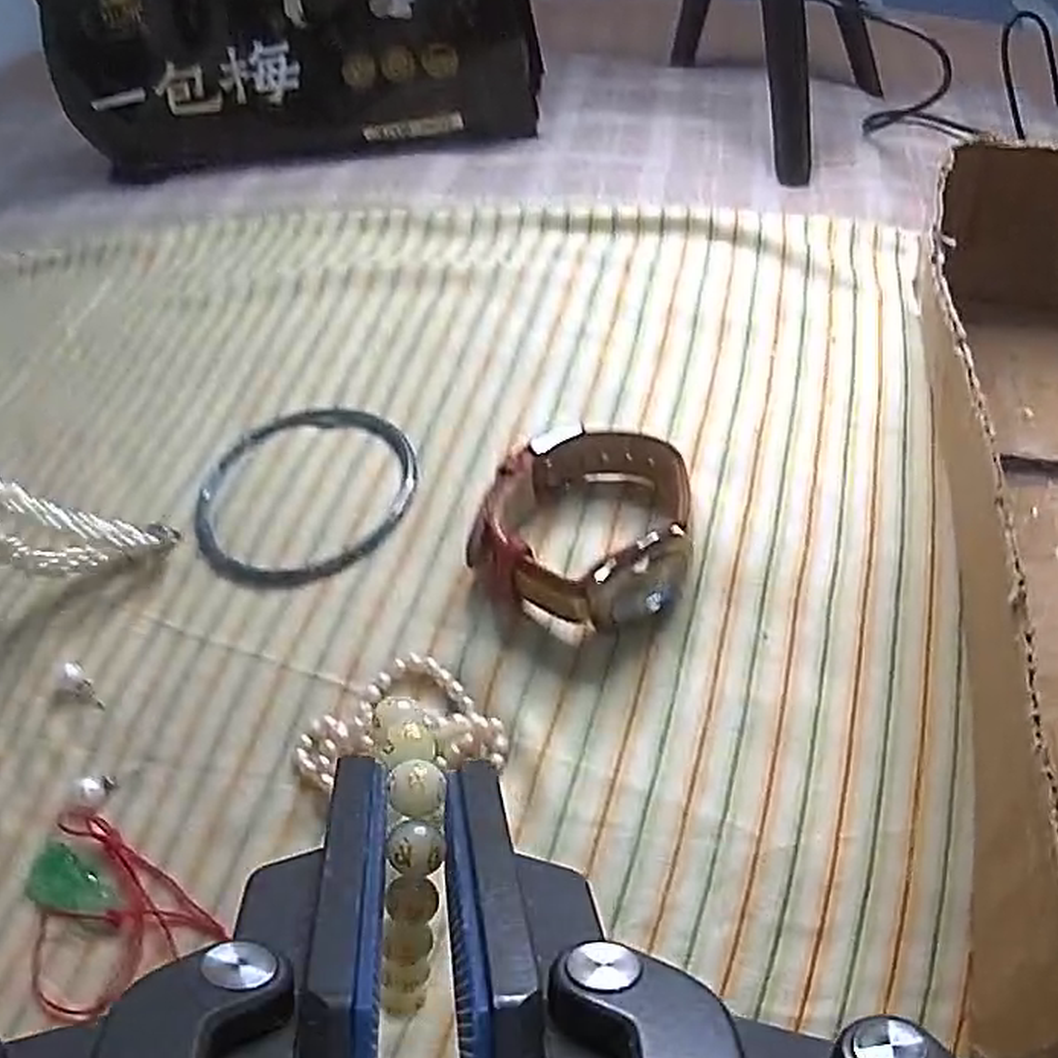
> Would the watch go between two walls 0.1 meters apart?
yep
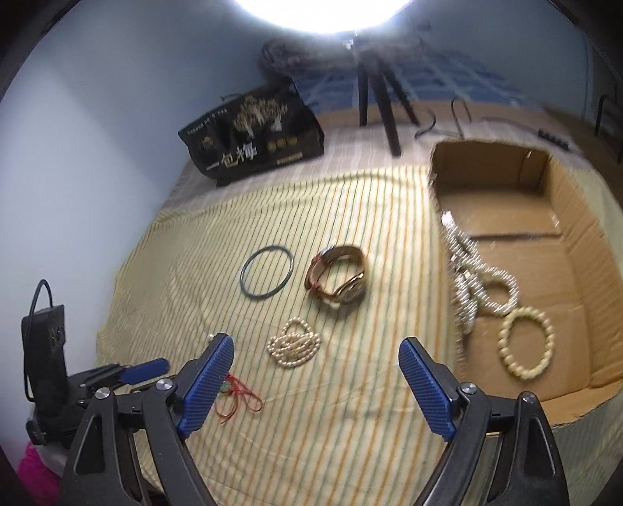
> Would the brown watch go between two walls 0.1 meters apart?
yep
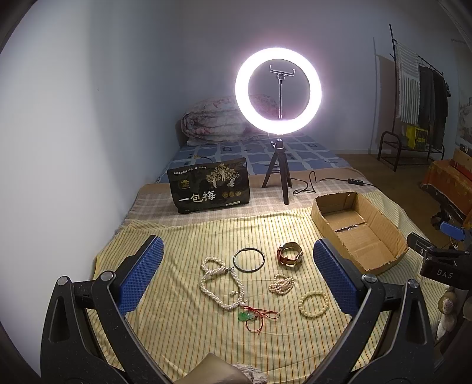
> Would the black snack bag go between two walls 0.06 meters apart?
nope
